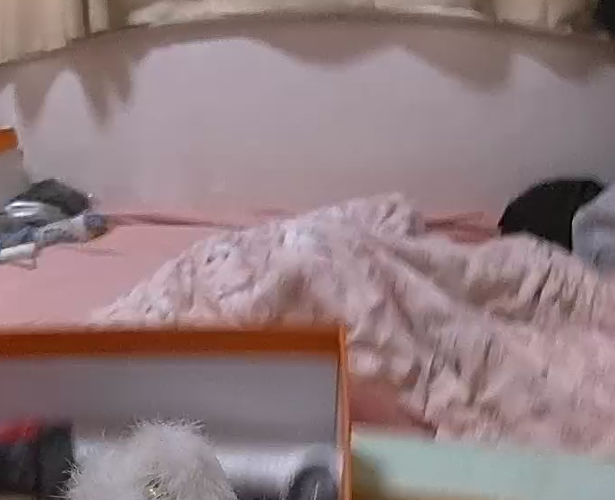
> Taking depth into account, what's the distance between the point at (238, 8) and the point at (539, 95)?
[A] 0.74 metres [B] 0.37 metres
A
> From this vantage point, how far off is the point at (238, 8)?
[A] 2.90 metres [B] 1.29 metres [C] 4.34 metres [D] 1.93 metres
B
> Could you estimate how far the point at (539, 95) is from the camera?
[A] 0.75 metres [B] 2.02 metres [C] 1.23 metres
C
